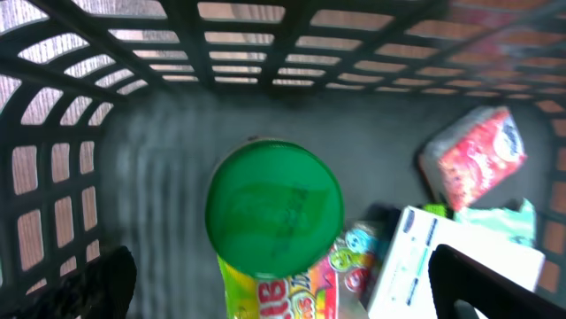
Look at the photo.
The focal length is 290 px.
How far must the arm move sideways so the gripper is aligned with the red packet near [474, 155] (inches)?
Estimate: 5.7 in to the right.
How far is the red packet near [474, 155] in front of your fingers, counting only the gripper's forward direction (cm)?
Still 12.5 cm.
